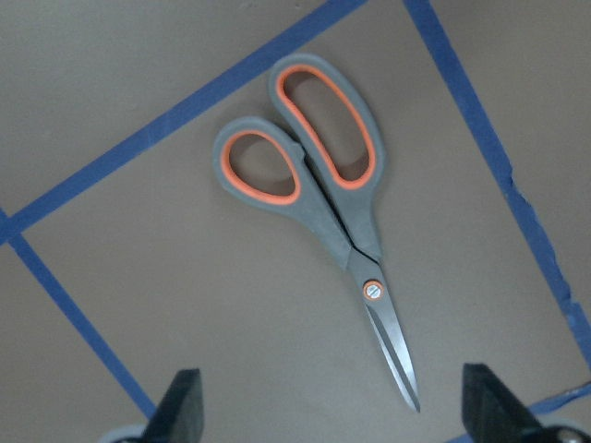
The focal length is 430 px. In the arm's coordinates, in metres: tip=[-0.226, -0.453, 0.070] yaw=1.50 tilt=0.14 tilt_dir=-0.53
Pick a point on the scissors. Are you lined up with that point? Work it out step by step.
Scissors: pixel (342, 221)
Going straight down, the gripper lands at: (328, 298)
Offset right in the picture ≈ 0.007 m
Offset up in the picture ≈ 0.045 m
Picture right, in the arm's axes = (cos(yaw), sin(yaw)) = (cos(1.50), sin(1.50)) = (0.071, 0.997)
Picture up, in the arm's axes = (-sin(yaw), cos(yaw)) = (-0.997, 0.071)
Move = offset right × picture right + offset up × picture up = 0.007 × (0.071, 0.997) + 0.045 × (-0.997, 0.071) = (-0.044, 0.010) m
New position = tip + move = (-0.226, -0.453) + (-0.044, 0.010) = (-0.270, -0.443) m
Length of the move = √((-0.044)² + 0.010²) = 0.045 m
Lined up (within 0.02 m)? 0.045 ≥ 0.02, so no
